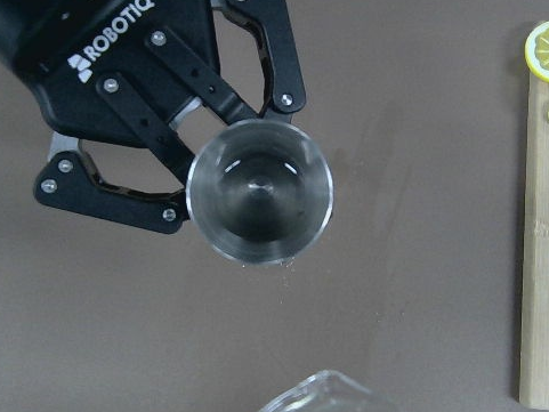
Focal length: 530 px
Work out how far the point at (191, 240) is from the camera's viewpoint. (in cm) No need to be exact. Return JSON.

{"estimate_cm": 45}

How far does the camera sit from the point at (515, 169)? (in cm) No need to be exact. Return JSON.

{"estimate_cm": 46}

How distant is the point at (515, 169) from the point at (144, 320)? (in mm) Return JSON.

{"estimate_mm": 344}

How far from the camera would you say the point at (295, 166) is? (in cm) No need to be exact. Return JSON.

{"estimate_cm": 19}

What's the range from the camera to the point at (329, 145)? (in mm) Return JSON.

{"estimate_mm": 466}

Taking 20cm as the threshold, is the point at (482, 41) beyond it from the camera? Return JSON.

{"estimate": true}

